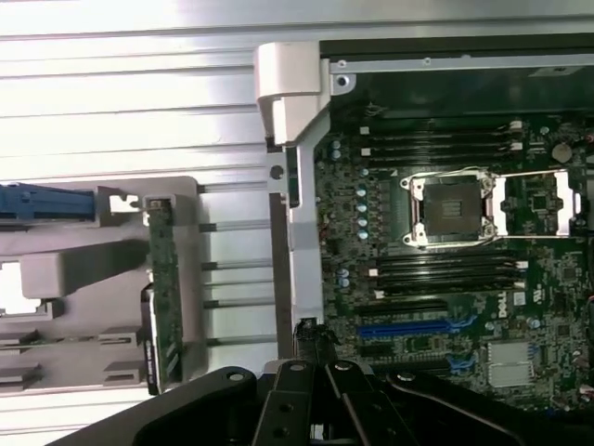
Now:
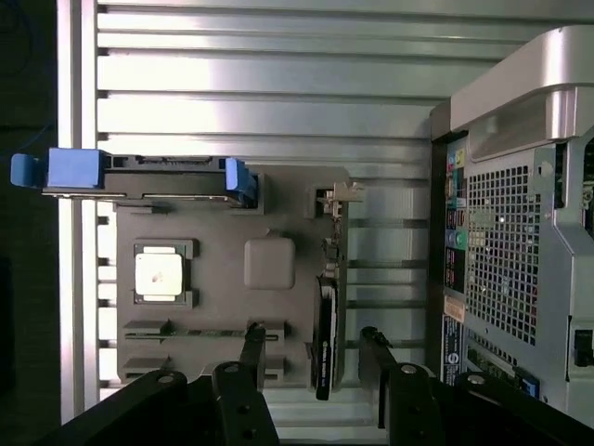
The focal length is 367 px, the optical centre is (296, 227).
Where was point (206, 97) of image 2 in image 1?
[58, 119]
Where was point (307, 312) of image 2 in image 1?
hidden
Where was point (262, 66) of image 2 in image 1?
[108, 87]
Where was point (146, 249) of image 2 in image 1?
[4, 266]
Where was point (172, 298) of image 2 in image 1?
[33, 310]
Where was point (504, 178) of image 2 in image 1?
hidden
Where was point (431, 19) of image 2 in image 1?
[264, 30]
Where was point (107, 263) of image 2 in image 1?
out of view
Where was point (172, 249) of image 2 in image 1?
hidden
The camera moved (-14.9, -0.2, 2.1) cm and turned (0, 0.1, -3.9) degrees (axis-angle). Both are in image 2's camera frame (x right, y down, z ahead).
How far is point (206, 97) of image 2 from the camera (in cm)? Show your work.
In image 1: (58, 119)
Lens distortion: small
Corrected for the turn = (58, 119) rotated by (0, -0.1, 3.9) degrees = (65, 103)
Shift in x = 65 - 206 = -141 px
Pixels from centre = 65 - 296 = -231 px
Depth = (focal length × move right - pixels from centre × move ahead) / shift = (367 × (-14.9) - (-231) × 2.1) / (-141) = (-5468.3 - (-485.1)) / (-141) = -4983.2 / (-141) = 35.3 cm
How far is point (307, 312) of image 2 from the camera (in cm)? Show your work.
In image 1: hidden, so can't triangulate
Estimated depth ≈ 35.2 cm
